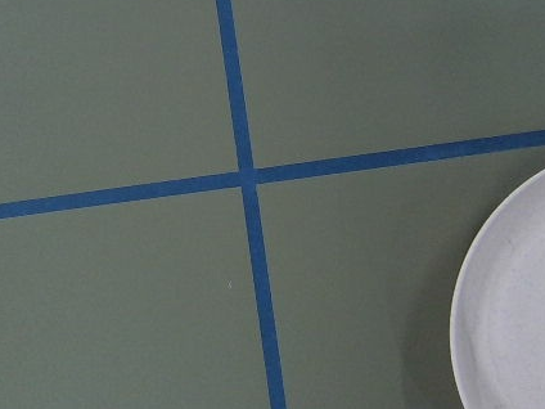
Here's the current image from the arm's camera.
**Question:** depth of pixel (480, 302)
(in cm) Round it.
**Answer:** 38 cm.

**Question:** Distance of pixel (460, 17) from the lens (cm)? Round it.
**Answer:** 39 cm.

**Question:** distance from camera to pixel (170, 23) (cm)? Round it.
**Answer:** 39 cm.

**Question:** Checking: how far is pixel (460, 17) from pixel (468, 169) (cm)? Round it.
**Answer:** 10 cm.

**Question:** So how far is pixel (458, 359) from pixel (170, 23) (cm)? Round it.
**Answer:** 28 cm.

